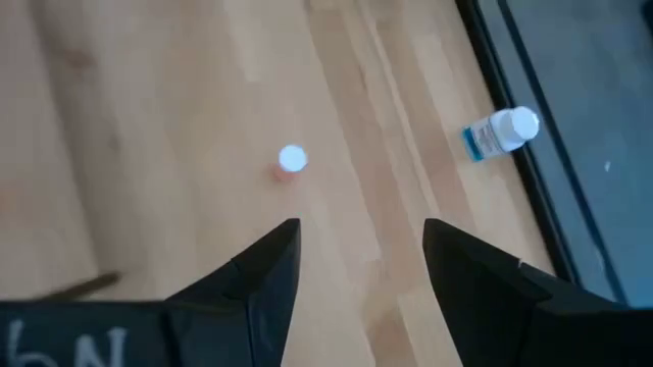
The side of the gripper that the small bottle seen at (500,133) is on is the right.
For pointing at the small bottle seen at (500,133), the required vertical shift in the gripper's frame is down.
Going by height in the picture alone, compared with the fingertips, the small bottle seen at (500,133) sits higher.
